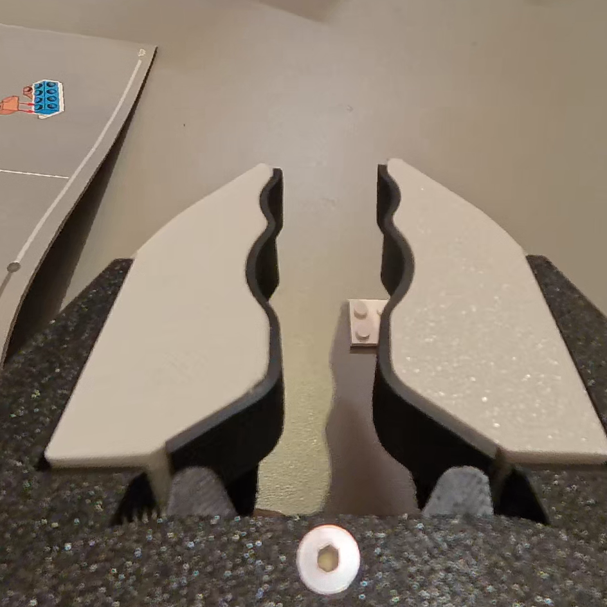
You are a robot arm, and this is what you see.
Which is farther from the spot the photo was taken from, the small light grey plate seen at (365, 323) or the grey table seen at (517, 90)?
The grey table is further away.
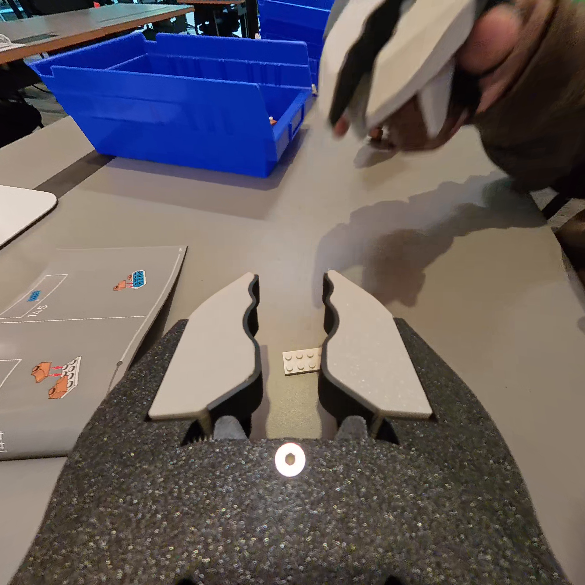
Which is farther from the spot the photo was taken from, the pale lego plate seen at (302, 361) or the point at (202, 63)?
The point at (202, 63) is further away.
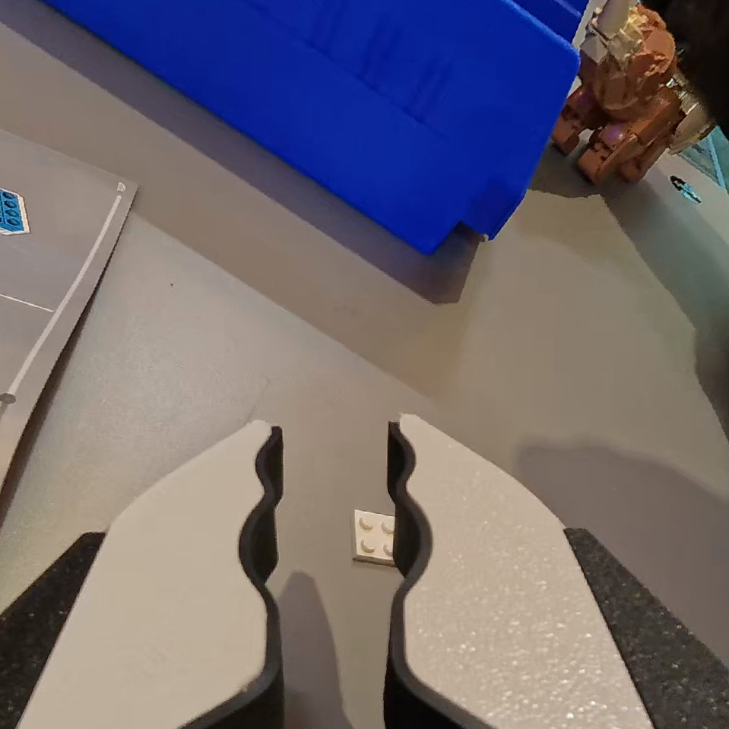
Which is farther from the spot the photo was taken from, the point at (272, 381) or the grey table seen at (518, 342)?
The grey table seen at (518, 342) is further away.
